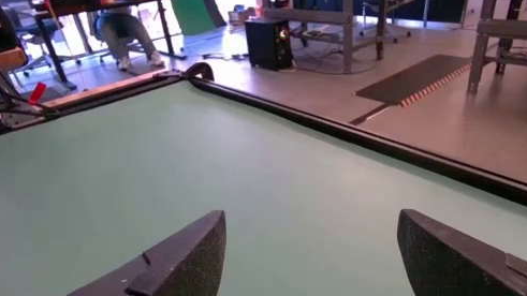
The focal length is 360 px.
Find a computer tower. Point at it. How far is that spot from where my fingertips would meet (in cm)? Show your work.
Where the fingertips would meet: pixel (322, 230), depth ≈ 10.9 cm
Computer tower: pixel (269, 49), depth ≈ 324.8 cm
Forward = object depth - fingertip depth = 324.8 - 10.9 = 313.9 cm
Right of the fingertips ≈ -17.3 cm
Down from the fingertips ≈ -112.1 cm
Distance = √(forward² + right² + down²) = √(313.9² + (-17.3)² + (-112.1)²) = 333.8 cm
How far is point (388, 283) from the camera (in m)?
0.29
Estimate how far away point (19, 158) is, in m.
0.55
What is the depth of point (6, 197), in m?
0.45
